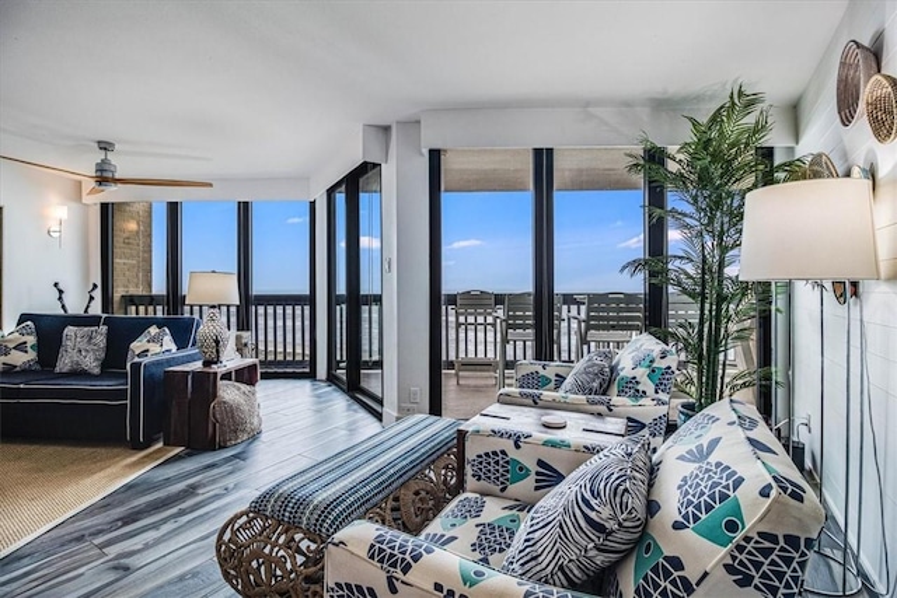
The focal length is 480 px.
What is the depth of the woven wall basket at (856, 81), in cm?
218.2
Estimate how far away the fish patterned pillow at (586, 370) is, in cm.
266.4
